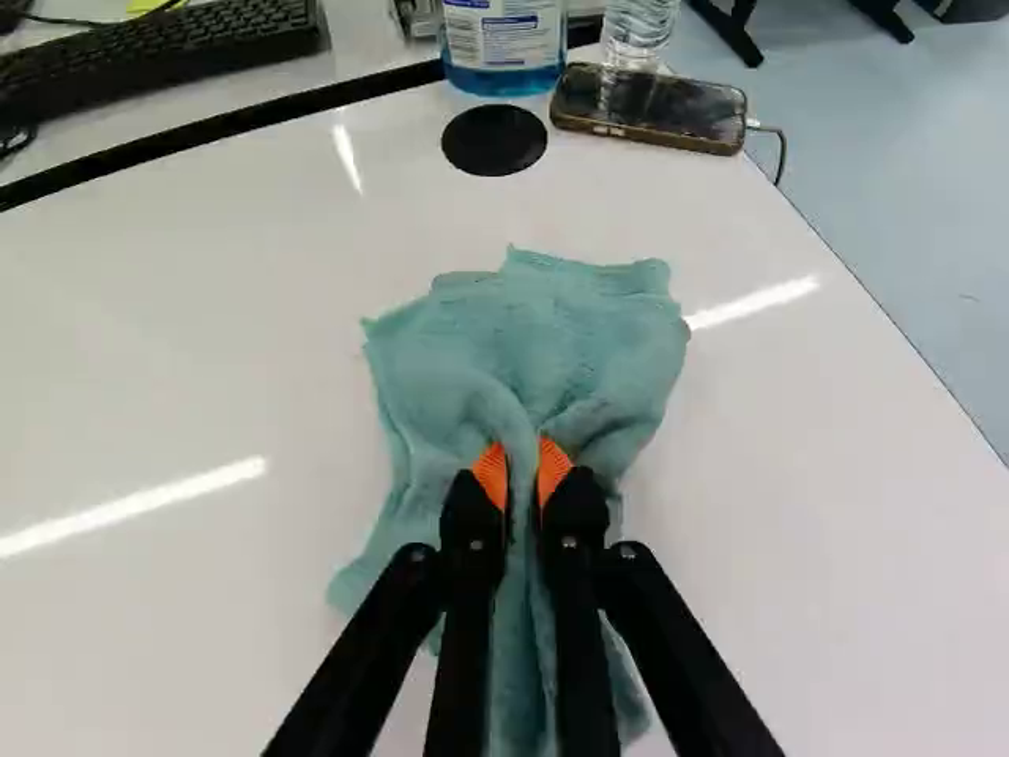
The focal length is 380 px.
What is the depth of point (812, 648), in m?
0.18
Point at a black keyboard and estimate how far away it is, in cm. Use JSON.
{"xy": [155, 51], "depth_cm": 32.8}
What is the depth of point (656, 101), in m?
0.32
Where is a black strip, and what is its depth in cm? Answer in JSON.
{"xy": [584, 32], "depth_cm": 37.2}
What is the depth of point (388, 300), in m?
0.26
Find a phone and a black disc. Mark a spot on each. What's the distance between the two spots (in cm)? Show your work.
Phone: at (670, 111), depth ≈ 31.5 cm
Black disc: at (492, 141), depth ≈ 31.6 cm
Offset in the image plane ≈ 15.3 cm
Depth offset = 31.6 - 31.5 = 0.1 cm
Total distance = √(offset in the image plane² + depth offset²) = √(15.3² + 0.1²) = 15.3 cm
